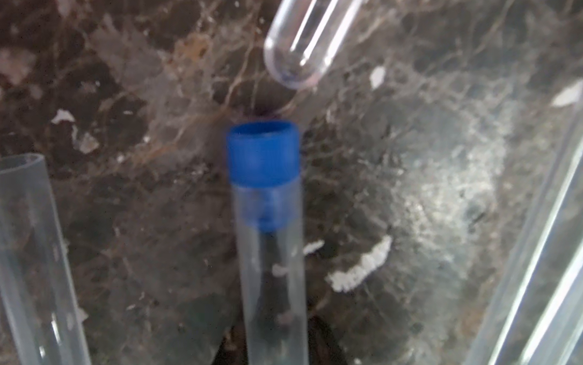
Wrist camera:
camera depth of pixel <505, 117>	8.0 cm.
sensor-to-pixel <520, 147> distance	8.1 cm.
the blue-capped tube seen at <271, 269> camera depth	8.9 cm.
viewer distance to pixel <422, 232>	9.0 cm.
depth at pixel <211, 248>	9.4 cm.
